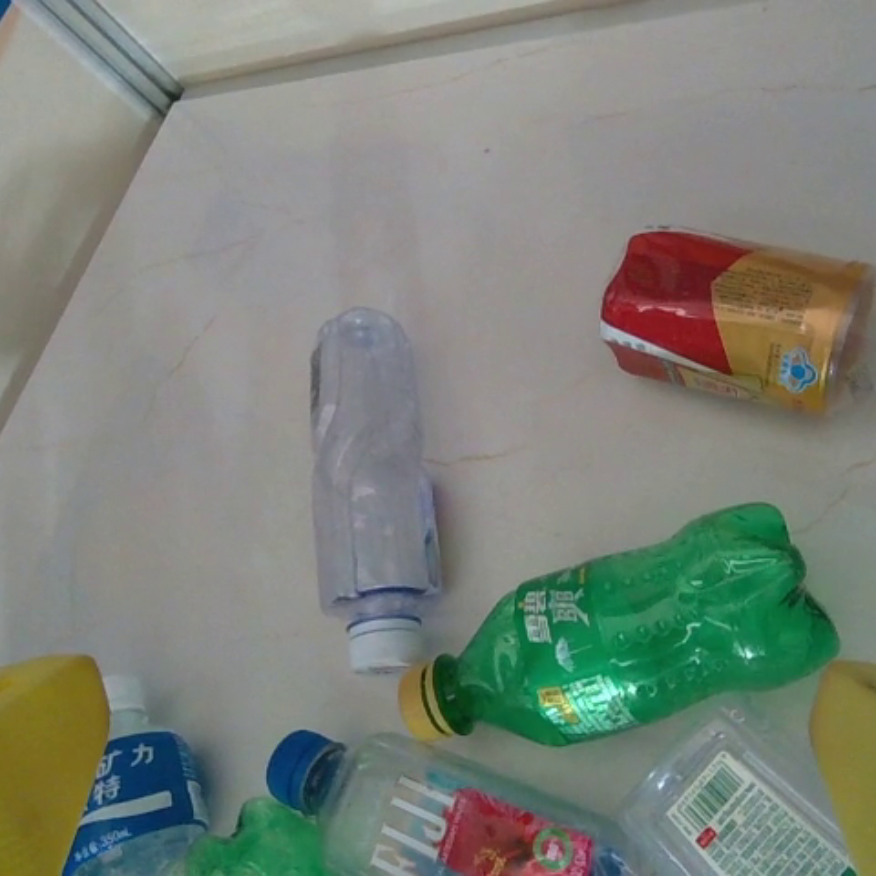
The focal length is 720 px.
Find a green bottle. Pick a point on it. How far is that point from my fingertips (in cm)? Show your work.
Where the fingertips would meet: at (459, 694), depth ≈ 9.4 cm
Green bottle: at (656, 630), depth ≈ 23.3 cm
Forward = object depth - fingertip depth = 23.3 - 9.4 = 13.9 cm
Right of the fingertips ≈ 6.6 cm
Down from the fingertips ≈ 2.9 cm
Straight-line distance = sqrt(forward^2 + right^2 + down^2) = sqrt(13.9^2 + 6.6^2 + 2.9^2) = 15.7 cm
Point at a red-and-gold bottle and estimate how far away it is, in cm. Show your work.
Position in the image: (736, 325)
Edges: (779, 406), (807, 251)
Apparent size = sqrt((807 - 779)^2 + (406 - 251)^2) = 158 px
Physical size ≈ 5.8 cm
Depth = focal length * physical size / apparent size = 720 * 5.8 / 158 = 26.4 cm
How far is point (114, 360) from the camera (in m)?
0.56
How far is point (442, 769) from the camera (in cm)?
26.0
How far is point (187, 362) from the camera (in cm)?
51.0
